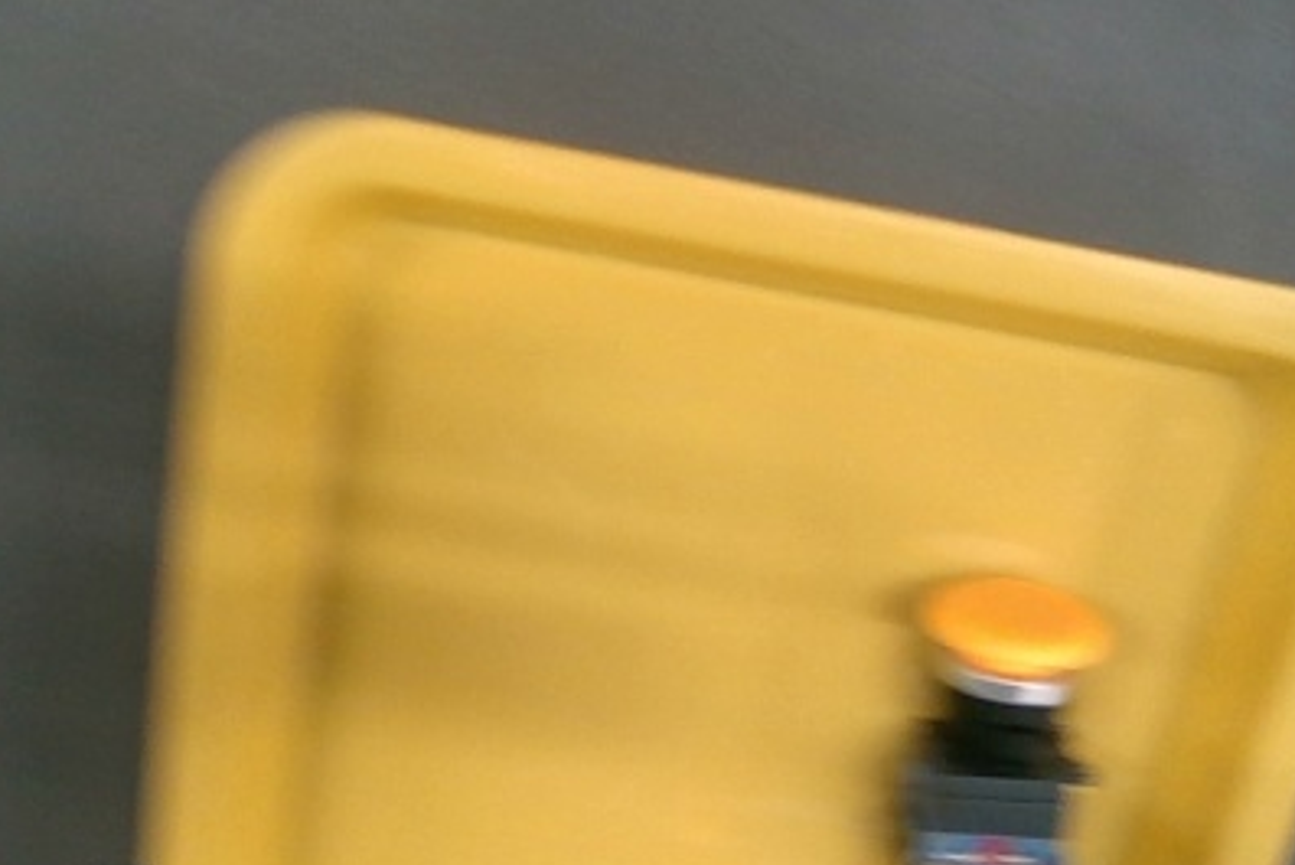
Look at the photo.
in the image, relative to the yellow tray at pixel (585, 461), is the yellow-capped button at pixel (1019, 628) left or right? right
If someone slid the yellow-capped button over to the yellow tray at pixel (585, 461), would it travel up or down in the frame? up
